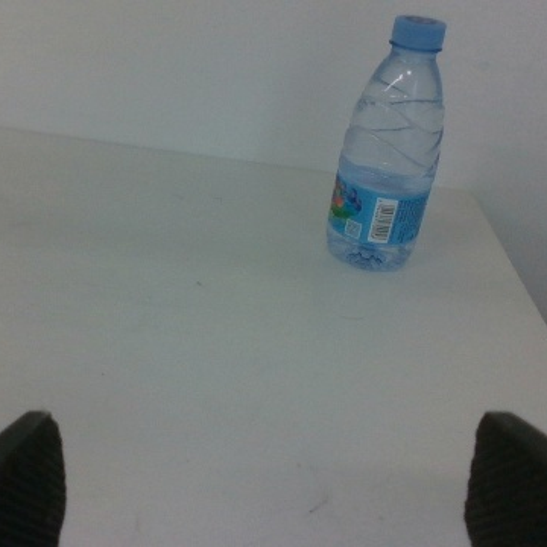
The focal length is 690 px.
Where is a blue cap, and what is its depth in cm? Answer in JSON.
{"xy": [420, 31], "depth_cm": 42.0}
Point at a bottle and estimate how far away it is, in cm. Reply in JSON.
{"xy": [392, 142], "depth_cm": 44.4}
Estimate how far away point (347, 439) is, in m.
0.341
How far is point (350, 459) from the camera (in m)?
0.329
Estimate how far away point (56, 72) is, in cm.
60.1
